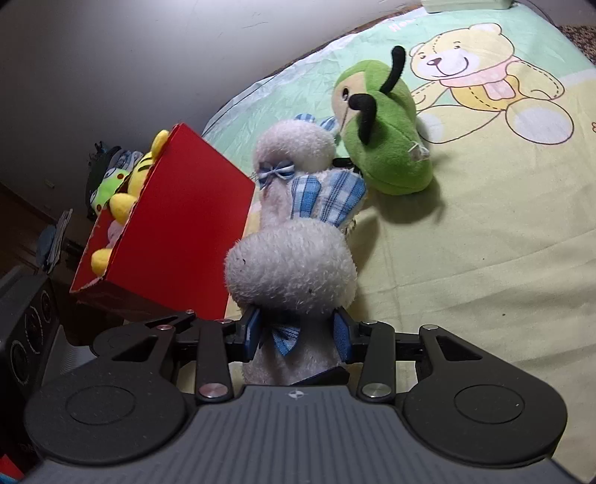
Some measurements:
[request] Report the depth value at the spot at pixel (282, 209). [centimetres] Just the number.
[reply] 23.2
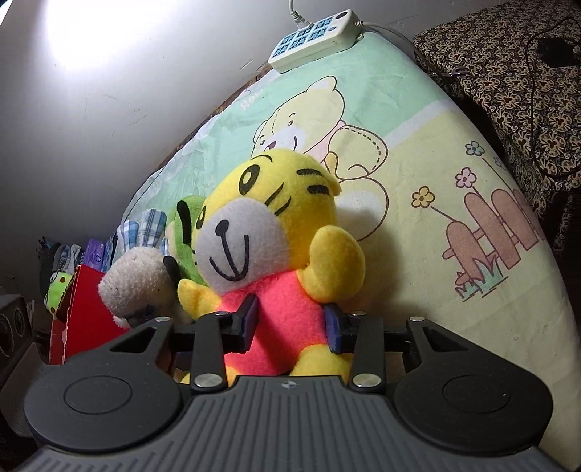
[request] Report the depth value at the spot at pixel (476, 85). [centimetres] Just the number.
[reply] 31.2
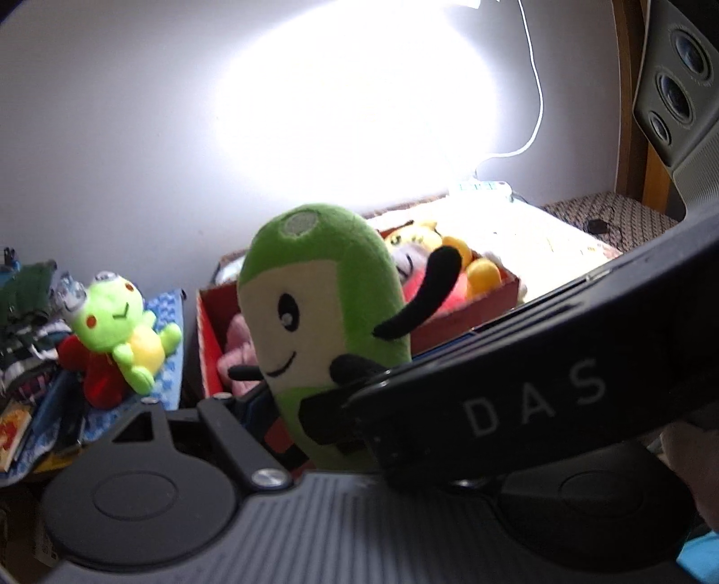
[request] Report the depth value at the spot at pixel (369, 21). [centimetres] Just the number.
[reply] 61.6
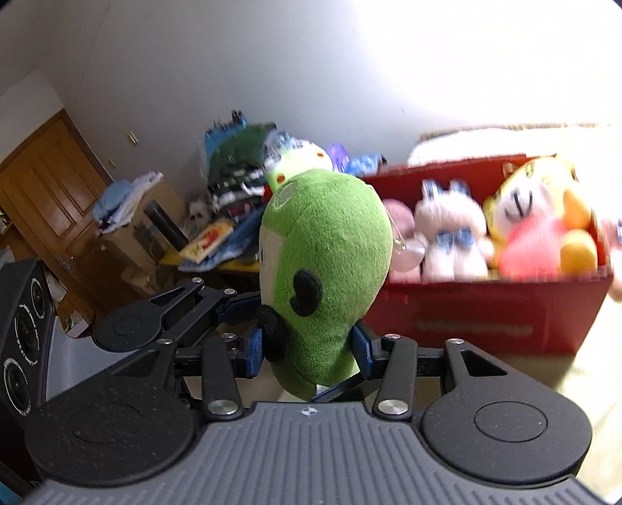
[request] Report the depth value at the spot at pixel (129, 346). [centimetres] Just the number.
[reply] 12.2
